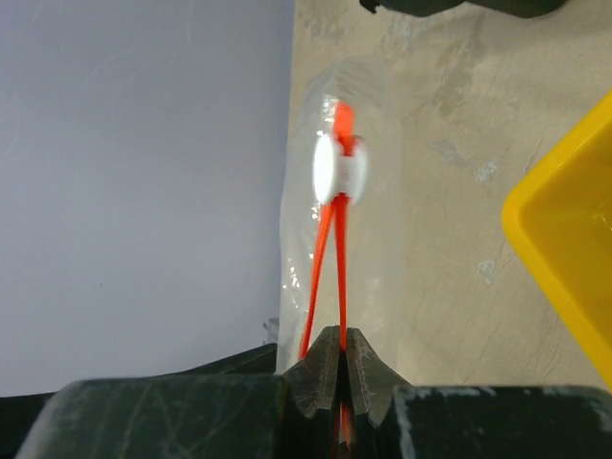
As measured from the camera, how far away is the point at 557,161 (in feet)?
0.573

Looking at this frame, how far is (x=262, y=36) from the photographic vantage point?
0.546 meters

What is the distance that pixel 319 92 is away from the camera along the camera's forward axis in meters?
0.471

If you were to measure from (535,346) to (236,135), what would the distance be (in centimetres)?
43.5

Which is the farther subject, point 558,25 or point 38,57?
point 38,57

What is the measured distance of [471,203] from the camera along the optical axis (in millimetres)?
295

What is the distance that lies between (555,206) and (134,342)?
52.2 cm

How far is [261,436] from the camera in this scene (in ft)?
0.100

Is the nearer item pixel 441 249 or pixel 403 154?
pixel 441 249

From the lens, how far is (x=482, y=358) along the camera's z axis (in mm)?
292

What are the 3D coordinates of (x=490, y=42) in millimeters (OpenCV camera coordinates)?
(126, -128, 274)

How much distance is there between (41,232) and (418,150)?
41.5cm

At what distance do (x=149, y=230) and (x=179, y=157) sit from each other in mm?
99

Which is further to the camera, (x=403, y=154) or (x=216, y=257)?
(x=216, y=257)

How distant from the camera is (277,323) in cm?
63.7

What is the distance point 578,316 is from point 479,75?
0.187 m

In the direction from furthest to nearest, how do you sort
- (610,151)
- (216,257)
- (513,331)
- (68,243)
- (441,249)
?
(216,257) > (68,243) > (441,249) > (513,331) > (610,151)

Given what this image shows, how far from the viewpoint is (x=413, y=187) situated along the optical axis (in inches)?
13.79

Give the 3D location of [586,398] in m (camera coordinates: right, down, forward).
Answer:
(0.022, 0.013, 0.030)

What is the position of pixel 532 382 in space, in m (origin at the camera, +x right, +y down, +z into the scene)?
(0.148, 0.100, 0.256)

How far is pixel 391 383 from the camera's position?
0.087 m

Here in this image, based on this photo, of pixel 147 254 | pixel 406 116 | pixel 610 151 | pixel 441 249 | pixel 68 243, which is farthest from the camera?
pixel 147 254

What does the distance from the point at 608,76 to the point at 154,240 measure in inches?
19.47
